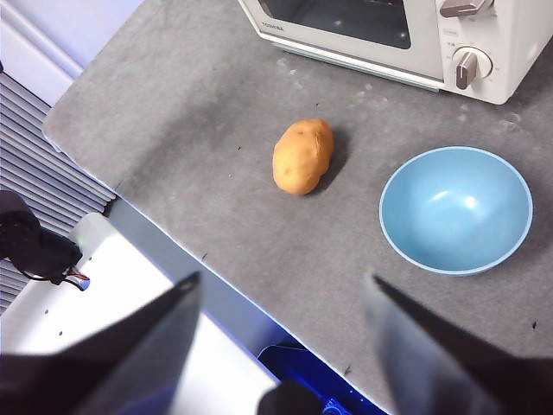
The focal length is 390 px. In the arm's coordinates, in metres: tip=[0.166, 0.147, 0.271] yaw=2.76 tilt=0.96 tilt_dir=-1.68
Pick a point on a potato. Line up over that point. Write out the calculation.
Potato: pixel (302, 156)
Going straight down, the gripper lands at: (385, 379)
Offset right in the image ≈ -0.054 m
Offset up in the image ≈ 0.220 m
Image right, in the arm's axes = (cos(yaw), sin(yaw)) = (cos(2.76), sin(2.76)) = (-0.928, 0.372)
Image up, in the arm's axes = (-sin(yaw), cos(yaw)) = (-0.372, -0.928)
Move = offset right × image right + offset up × image up = -0.054 × (-0.928, 0.372) + 0.220 × (-0.372, -0.928) = (-0.032, -0.224) m
New position = tip + move = (0.166, 0.147) + (-0.032, -0.224) = (0.134, -0.077) m
Distance to move = √((-0.032)² + (-0.224)²) = 0.226 m
Lined up to begin with (within 0.02 m)? 0.226 ≥ 0.02, so no
